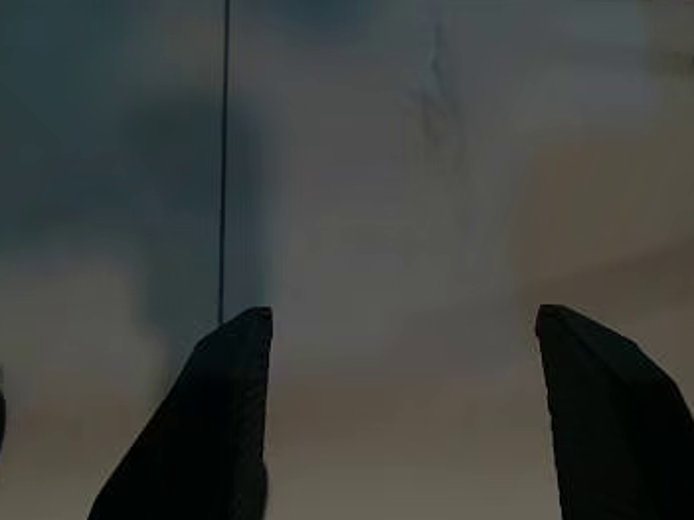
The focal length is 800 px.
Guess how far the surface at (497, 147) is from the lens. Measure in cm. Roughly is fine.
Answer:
67 centimeters.
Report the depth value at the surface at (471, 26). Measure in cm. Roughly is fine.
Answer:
69 centimeters.
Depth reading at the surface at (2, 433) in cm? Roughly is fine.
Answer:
59 centimeters.
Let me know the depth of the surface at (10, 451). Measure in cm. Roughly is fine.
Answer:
59 centimeters.
